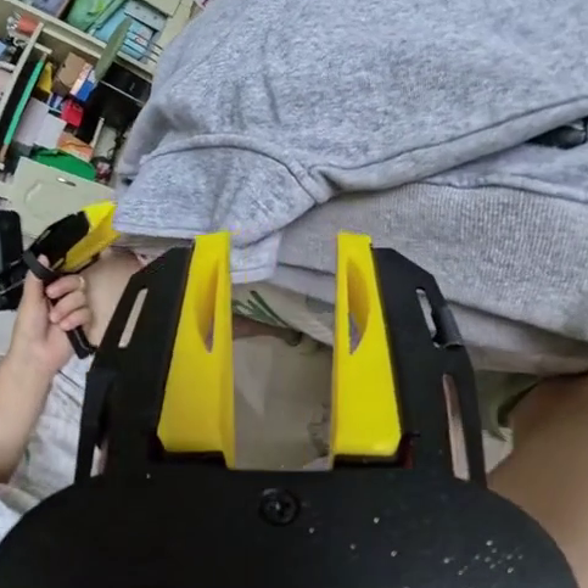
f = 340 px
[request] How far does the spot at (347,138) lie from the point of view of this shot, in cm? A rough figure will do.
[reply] 21cm
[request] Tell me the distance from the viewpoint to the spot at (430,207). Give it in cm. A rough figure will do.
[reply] 19cm
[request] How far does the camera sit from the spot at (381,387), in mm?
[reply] 72mm
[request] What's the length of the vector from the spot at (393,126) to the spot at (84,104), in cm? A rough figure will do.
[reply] 271cm
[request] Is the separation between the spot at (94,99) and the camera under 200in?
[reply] yes
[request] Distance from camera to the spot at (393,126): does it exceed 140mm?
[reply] yes
